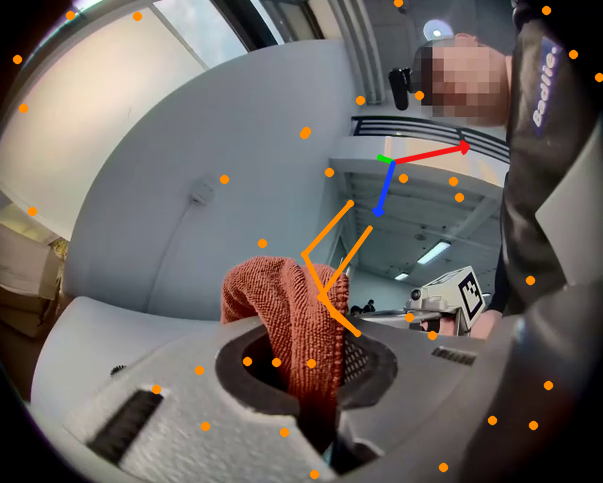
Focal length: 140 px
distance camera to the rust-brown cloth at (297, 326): 0.07 metres.
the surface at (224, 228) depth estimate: 0.65 metres.
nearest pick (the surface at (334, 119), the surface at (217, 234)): The surface at (217, 234).
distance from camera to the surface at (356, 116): 1.78 metres.
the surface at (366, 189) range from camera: 1.94 metres.
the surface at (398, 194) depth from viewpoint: 1.71 metres.
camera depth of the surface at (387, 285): 4.40 metres.
